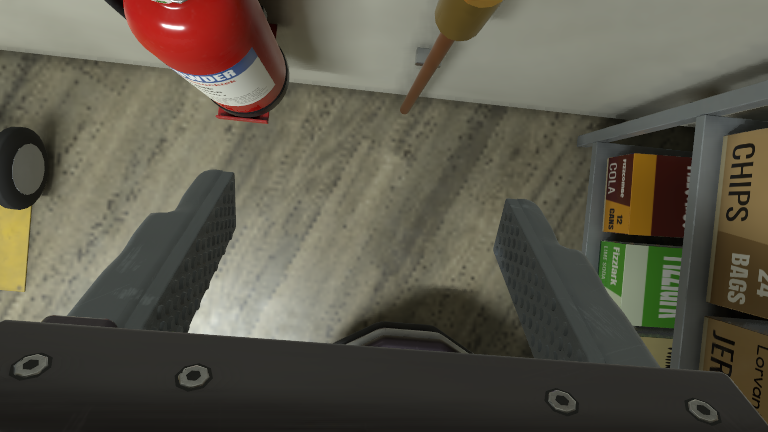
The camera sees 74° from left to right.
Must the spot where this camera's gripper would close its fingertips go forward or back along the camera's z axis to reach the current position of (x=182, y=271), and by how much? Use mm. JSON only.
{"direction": "back", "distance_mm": 50}

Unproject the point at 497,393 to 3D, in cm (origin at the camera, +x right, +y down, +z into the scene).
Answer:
(1.6, 2.5, 7.2)

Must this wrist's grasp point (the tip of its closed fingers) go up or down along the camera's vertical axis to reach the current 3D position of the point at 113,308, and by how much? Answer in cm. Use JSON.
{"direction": "down", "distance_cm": 1.8}

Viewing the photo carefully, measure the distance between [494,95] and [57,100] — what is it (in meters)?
1.133

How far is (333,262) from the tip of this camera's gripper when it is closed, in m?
1.244

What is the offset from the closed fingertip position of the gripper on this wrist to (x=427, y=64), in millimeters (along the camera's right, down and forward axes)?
(83, -270, 754)

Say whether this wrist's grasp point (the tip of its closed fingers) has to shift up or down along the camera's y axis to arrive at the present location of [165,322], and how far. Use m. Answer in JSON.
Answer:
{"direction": "down", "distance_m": 0.023}

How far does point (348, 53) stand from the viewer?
41.81 inches

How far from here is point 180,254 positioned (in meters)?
0.115

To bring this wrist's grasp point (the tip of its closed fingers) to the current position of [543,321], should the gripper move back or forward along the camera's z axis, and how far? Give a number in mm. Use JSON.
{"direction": "back", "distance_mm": 41}

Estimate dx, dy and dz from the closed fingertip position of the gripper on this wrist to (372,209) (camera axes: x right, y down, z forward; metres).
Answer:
(-0.027, -0.017, 1.234)

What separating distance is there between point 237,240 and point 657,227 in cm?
104.9

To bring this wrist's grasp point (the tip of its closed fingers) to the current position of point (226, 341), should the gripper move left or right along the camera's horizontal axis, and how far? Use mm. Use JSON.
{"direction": "left", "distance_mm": 18}

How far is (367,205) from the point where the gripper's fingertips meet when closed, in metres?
1.234

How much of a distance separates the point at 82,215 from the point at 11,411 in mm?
1488

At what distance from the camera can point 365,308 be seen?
1403 millimetres

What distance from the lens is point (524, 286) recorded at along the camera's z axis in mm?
136

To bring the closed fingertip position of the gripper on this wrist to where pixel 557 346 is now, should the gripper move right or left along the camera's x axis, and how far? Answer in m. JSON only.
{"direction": "right", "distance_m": 0.043}

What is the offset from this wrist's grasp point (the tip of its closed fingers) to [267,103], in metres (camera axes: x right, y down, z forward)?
(-0.196, -0.192, 0.718)

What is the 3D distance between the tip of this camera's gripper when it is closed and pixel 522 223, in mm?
47
